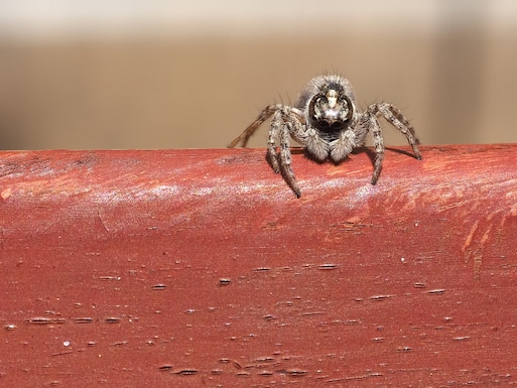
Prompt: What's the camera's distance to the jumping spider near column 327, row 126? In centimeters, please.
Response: approximately 7.9 cm

